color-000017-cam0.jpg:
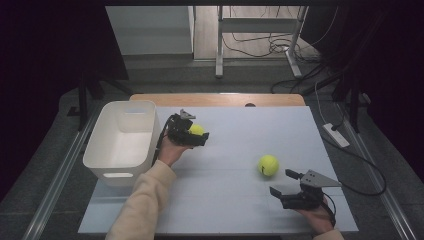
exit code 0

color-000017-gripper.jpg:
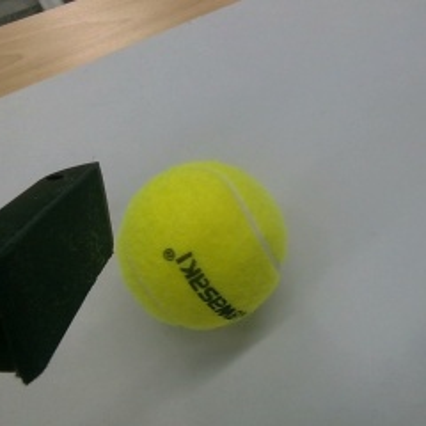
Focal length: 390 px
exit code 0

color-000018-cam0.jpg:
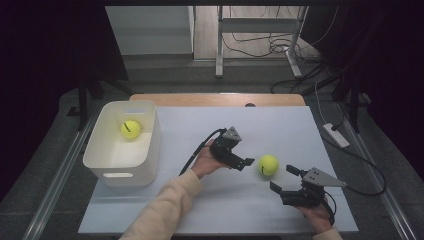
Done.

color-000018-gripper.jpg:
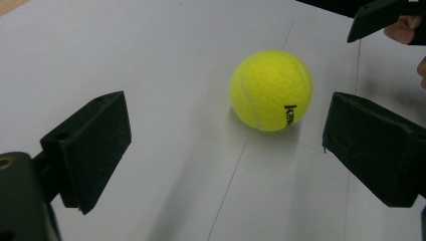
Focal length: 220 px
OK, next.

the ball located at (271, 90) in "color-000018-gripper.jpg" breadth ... 6.4 cm.
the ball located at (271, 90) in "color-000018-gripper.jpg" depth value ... 15.3 cm.
